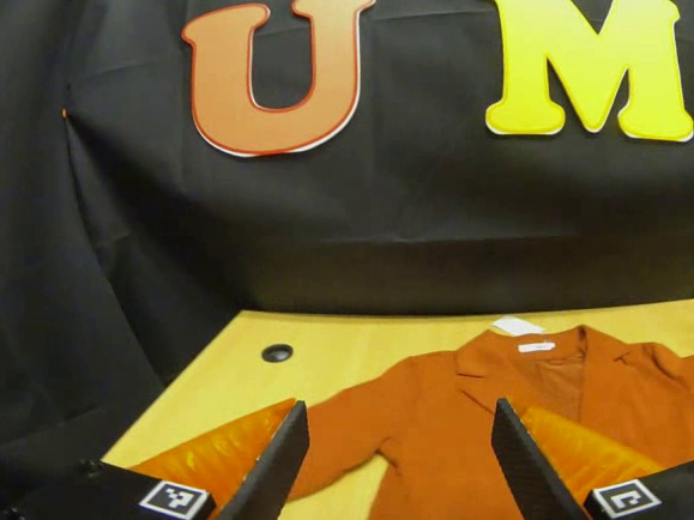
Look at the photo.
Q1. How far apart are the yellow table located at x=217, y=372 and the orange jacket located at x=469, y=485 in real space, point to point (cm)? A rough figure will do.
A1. roughly 43cm

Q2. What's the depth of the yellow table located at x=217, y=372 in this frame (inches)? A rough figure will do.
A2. roughly 23in

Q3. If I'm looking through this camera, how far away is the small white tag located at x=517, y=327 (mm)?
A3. roughly 579mm

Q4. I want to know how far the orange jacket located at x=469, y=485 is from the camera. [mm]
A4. roughly 306mm

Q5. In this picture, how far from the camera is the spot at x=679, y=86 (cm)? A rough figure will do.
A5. roughly 36cm

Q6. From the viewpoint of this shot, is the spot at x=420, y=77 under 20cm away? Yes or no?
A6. no

